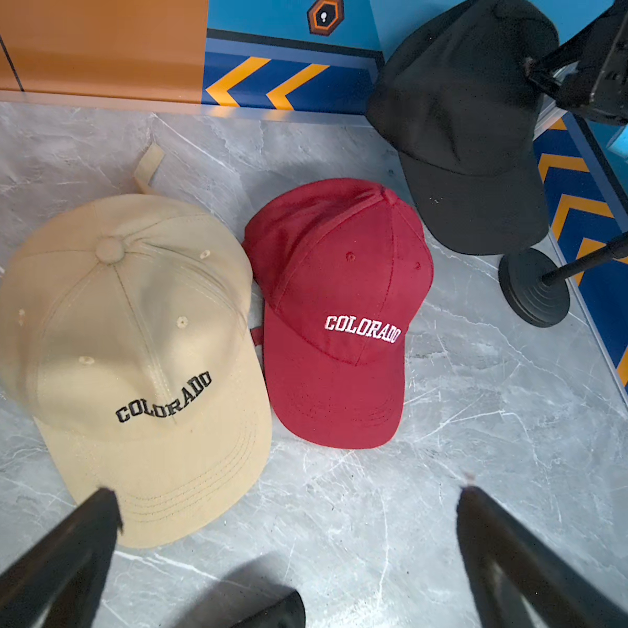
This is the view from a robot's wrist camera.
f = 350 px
Q1. How should I move, left or right, to get my gripper in line with the red cap near (334, 245)?
A1. Right.

Q2. The beige cap near (125, 354) is to the right of the end effector, true? Reply YES or NO.
A2. NO.

Q3. Give the along-axis distance from the fingertip plane to the red cap near (334, 245).
A3. 24.0 cm.

Q4. Tell me the distance from the viewpoint to the beige cap near (125, 354).
A4. 21.9 cm.

